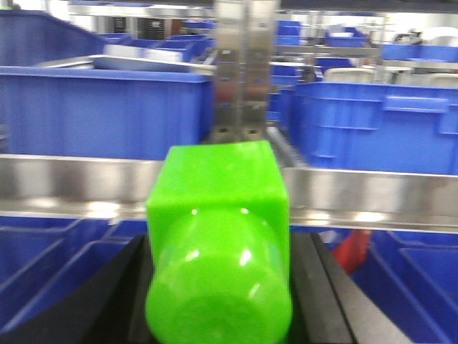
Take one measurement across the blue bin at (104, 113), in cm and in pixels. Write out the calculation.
Real size ≈ 14.8 cm
Opposite edges: (103, 156), (107, 70)
Size in the image = √((107 − 103)² + (156 − 70)²) = 86 px
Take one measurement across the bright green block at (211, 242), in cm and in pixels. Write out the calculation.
Real size ≈ 3.3 cm
Opposite edges: (152, 242), (288, 242)
Size in the image = 288 − 152 = 136 px
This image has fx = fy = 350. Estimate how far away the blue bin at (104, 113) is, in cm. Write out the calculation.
Depth = focal length × real size ÷ size in the image = 350 × 14.8 ÷ 86 = 60.2 cm
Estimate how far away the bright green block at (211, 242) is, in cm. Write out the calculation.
Depth = focal length × real size ÷ size in the image = 350 × 3.3 ÷ 136 = 8.5 cm
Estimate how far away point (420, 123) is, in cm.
61.0
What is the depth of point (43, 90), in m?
0.58
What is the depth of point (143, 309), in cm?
9.4
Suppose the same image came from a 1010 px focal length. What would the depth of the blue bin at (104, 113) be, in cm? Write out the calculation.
Depth = focal length × real size ÷ size in the image = 1010 × 14.8 ÷ 86 = 173.8 cm
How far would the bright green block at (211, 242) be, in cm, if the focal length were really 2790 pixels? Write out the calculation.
Depth = focal length × real size ÷ size in the image = 2790 × 3.3 ÷ 136 = 67.7 cm
